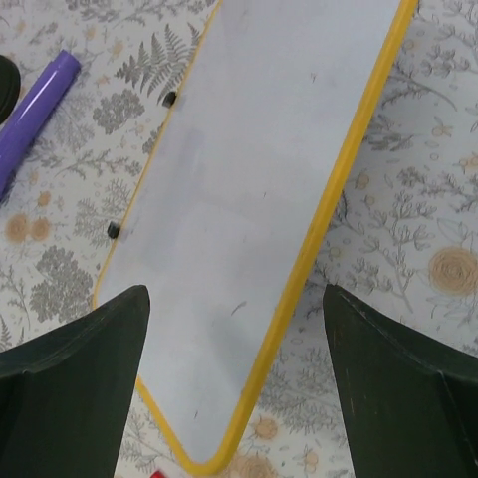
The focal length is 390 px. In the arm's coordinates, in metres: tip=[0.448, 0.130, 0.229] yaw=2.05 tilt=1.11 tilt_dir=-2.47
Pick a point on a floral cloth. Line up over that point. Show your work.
Floral cloth: pixel (441, 236)
Spot straight below the gripper: (262, 298)
Gap right in the image ~ 0.099 m
Gap up in the image ~ 0.060 m
Image right, in the arm's axes = (cos(yaw), sin(yaw)) = (cos(2.05), sin(2.05)) = (-0.461, 0.887)
Image up, in the arm's axes = (-sin(yaw), cos(yaw)) = (-0.887, -0.461)
Move = gap right * image right + gap up * image up = 0.099 * (-0.461, 0.887) + 0.060 * (-0.887, -0.461) = (-0.099, 0.060) m
Target = tip + move = (0.448, 0.130) + (-0.099, 0.060) = (0.349, 0.190) m
Length of the move = sqrt((-0.099)**2 + 0.060**2) = 0.116 m
Lined up already (within 0.02 m)? 0.116 >= 0.02, so no
